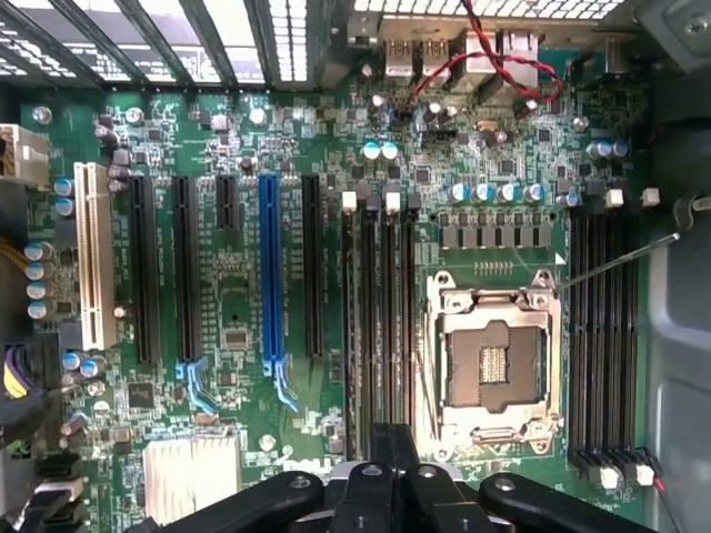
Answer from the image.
the open CPU socket located at [494, 368] distance from viewpoint (m)	0.235
pixel [531, 371] camera distance (m)	0.236
depth at pixel [347, 456] (m)	0.228
the open CPU socket located at [494, 368] / pixel [548, 87] distance (m)	0.152
which nearer pixel [157, 67] vs pixel [548, 87]	pixel [157, 67]
depth of pixel [693, 126] (m)	0.209
